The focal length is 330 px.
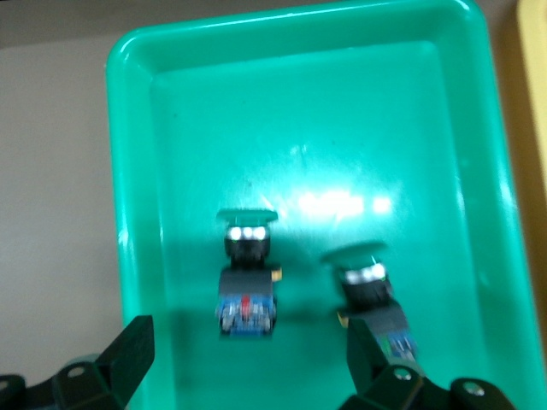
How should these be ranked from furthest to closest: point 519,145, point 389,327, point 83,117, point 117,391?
point 83,117 → point 519,145 → point 389,327 → point 117,391

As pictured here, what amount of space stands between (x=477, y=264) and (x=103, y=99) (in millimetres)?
293

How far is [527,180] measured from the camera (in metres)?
0.21

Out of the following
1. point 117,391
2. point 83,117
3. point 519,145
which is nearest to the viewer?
point 117,391

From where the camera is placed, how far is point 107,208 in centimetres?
24.0

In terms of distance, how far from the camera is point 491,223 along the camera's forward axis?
0.702 feet

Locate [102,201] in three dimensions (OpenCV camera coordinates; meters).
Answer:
(-0.127, -0.004, 0.241)

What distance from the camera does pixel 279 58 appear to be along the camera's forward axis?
0.795ft

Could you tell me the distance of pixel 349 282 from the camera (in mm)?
204

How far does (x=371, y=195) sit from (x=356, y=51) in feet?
0.35

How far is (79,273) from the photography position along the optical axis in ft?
0.78

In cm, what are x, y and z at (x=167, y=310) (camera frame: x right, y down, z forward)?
(-7.6, 7.3, 23.2)

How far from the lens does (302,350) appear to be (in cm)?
22.7

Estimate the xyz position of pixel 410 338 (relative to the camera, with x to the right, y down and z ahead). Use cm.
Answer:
(8.0, 7.8, 19.5)

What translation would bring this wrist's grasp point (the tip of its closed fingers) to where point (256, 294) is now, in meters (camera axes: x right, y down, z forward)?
(-0.001, -0.006, 0.039)

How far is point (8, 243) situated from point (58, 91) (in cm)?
11.9

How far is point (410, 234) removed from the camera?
0.749 feet

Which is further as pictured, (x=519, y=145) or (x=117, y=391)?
(x=519, y=145)

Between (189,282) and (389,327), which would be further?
(189,282)

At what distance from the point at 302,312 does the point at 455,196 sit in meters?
0.13

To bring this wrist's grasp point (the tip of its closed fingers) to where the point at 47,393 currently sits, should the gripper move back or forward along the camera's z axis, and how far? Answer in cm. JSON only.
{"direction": "back", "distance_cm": 6.4}

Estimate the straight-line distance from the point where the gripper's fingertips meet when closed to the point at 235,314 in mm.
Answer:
41

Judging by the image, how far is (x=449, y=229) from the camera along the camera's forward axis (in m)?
0.23

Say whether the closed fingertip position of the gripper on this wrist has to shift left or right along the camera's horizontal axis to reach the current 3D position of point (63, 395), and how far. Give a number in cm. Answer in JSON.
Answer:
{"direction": "left", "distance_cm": 5.1}

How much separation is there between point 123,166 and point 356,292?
0.17 meters

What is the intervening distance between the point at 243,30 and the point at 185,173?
0.348ft

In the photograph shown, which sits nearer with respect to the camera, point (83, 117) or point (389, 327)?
point (389, 327)
